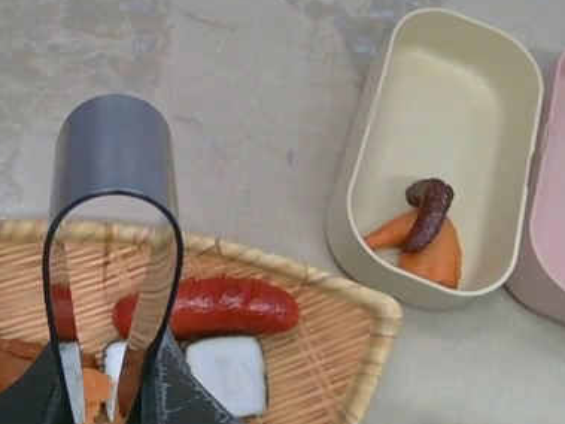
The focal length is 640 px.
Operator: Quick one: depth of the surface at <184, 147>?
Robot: 401 mm
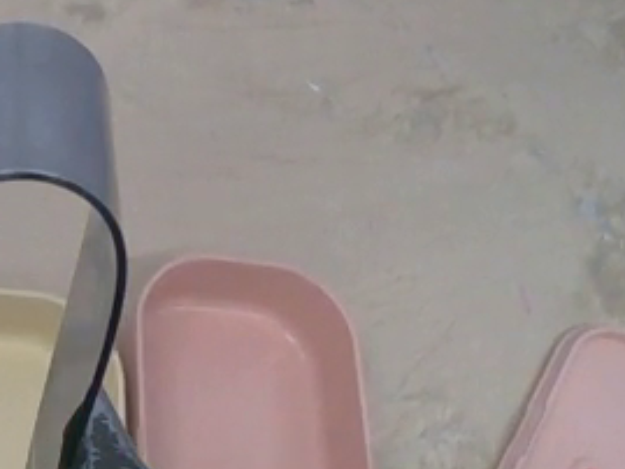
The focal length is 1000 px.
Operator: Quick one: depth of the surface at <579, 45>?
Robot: 696 mm
